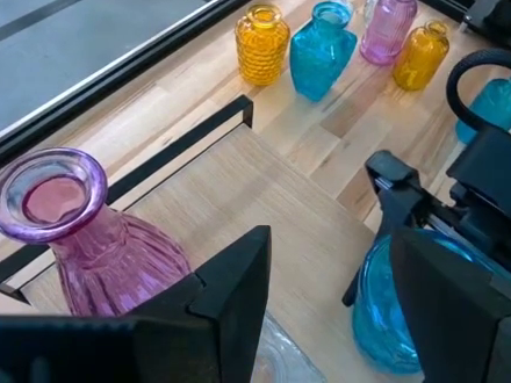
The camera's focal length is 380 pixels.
- Measured horizontally, which side edge of the photo is a shorter distance from the tall pink vase located at (396, 7): left or right?
- right
- Which is horizontally closer to the image's left edge, the tall pink vase located at (396, 7) or the amber-yellow vase located at (261, 29)?
- the amber-yellow vase
